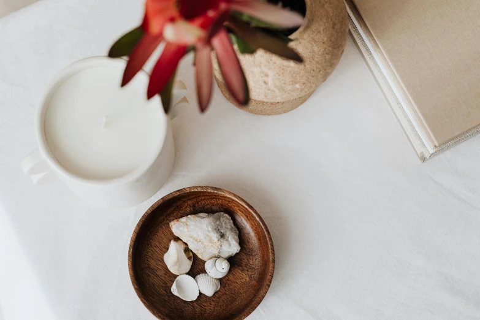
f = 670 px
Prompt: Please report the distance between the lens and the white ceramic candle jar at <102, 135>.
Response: 19.6 in

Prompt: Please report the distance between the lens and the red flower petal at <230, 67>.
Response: 15.3 in

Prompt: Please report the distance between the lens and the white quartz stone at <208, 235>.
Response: 21.9 in

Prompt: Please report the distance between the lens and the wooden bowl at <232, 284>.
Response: 22.4 in

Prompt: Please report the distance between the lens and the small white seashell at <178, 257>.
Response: 22.0 in

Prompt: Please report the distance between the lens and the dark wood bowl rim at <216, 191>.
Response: 21.9 in

